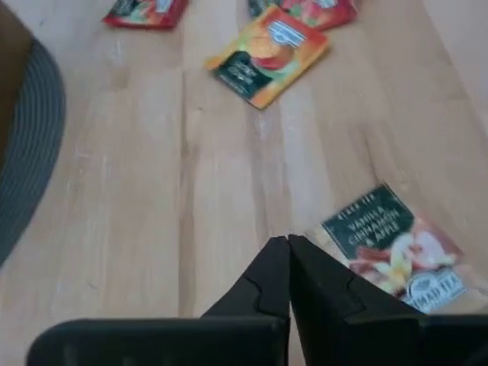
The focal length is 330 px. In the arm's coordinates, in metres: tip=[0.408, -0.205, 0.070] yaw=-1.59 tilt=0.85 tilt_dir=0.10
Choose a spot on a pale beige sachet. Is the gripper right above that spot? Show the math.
Pale beige sachet: pixel (399, 261)
Where the gripper would land: (293, 287)
Gap right in the image ≈ 0.054 m
Gap up in the image ≈ 0.009 m
Image right, in the arm's axes = (cos(yaw), sin(yaw)) = (cos(-1.59), sin(-1.59)) = (-0.019, -1.000)
Image up, in the arm's axes = (-sin(yaw), cos(yaw)) = (1.000, -0.019)
Move = gap right × image right + gap up × image up = 0.054 × (-0.019, -1.000) + 0.009 × (1.000, -0.019) = (0.008, -0.054) m
Target = tip + move = (0.408, -0.205) + (0.008, -0.054) = (0.416, -0.259) m
Length of the move = √(0.008² + (-0.054)²) = 0.055 m
Lined up (within 0.02 m)? 0.055 ≥ 0.02, so no
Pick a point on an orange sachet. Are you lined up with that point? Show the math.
Orange sachet: pixel (269, 61)
Where the gripper would land: (293, 287)
Gap right in the image ≈ -0.007 m
Gap up in the image ≈ 0.158 m
Image right, in the arm's axes = (cos(yaw), sin(yaw)) = (cos(-1.59), sin(-1.59)) = (-0.019, -1.000)
Image up, in the arm's axes = (-sin(yaw), cos(yaw)) = (1.000, -0.019)
Move = gap right × image right + gap up × image up = -0.007 × (-0.019, -1.000) + 0.158 × (1.000, -0.019) = (0.158, 0.004) m
Target = tip + move = (0.408, -0.205) + (0.158, 0.004) = (0.566, -0.201) m
Length of the move = √(0.158² + 0.004²) = 0.158 m
Lined up (within 0.02 m)? 0.158 ≥ 0.02, so no
